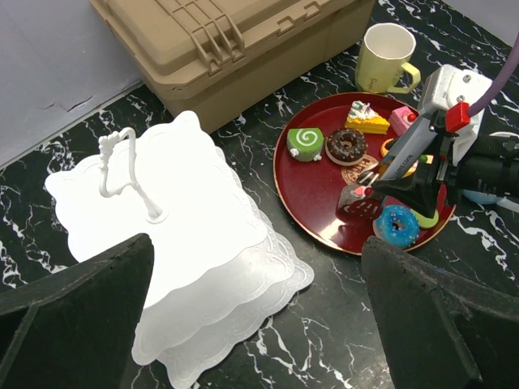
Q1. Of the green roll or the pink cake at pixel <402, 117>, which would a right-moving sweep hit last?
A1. the pink cake

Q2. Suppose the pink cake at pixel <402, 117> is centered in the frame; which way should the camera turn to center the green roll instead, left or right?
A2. left

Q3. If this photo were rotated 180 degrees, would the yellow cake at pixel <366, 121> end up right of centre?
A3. no

